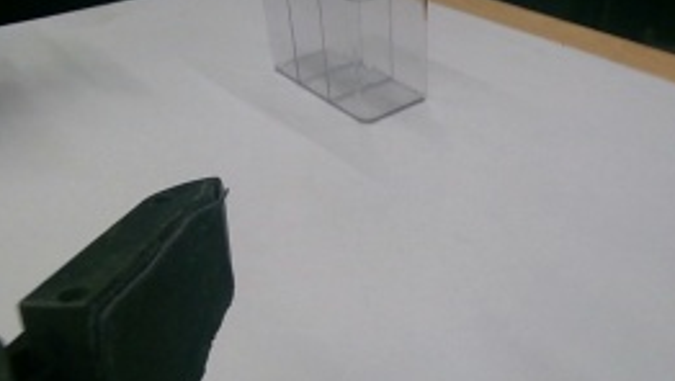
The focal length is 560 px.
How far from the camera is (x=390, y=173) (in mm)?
336

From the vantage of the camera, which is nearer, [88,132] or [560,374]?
[560,374]

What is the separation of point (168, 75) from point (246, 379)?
1.000 ft

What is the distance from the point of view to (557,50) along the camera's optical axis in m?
0.464

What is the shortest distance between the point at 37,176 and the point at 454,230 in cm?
25.1

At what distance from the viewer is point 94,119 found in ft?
1.355

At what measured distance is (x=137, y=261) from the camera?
0.232ft

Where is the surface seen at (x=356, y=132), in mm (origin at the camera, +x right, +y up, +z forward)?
(14, 39, 377)

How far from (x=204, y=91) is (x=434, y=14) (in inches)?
9.67

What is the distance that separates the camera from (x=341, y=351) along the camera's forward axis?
0.237 meters

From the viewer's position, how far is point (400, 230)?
0.966 feet

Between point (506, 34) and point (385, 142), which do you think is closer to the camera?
point (385, 142)

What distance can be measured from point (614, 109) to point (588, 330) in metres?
0.209

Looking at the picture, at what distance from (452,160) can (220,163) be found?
143 millimetres

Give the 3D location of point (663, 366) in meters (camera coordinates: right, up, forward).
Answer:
(0.132, -0.072, 0.214)

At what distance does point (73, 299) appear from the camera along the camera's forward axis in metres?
0.065

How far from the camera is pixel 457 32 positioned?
508 mm

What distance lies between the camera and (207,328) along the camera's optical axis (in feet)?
0.287

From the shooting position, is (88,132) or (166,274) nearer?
(166,274)

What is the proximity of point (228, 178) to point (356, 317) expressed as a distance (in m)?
0.134

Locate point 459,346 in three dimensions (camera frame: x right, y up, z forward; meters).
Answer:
(0.052, -0.065, 0.233)

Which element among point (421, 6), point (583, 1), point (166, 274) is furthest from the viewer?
point (583, 1)

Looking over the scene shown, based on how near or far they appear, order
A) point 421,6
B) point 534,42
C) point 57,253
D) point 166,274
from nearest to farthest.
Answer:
point 166,274 → point 57,253 → point 421,6 → point 534,42
